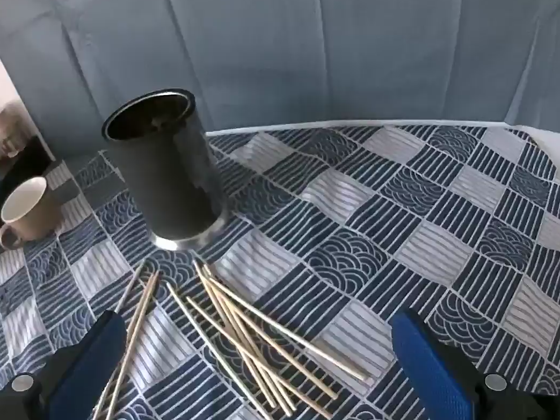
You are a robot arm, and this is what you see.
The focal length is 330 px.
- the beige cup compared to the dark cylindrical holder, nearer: The dark cylindrical holder.
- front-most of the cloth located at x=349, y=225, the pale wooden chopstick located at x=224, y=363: The pale wooden chopstick.
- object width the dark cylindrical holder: 10 centimetres.
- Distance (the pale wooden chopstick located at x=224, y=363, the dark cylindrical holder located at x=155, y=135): 23 centimetres.
